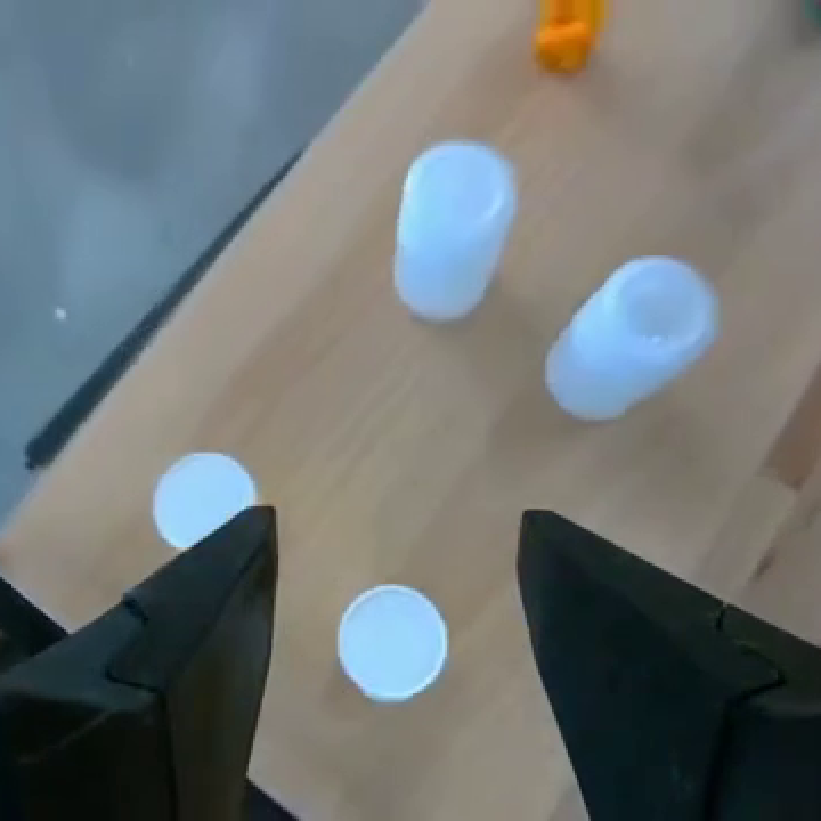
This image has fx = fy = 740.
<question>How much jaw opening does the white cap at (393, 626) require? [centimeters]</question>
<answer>2.6 centimeters</answer>
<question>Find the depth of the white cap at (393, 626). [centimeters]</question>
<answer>17.8 centimeters</answer>
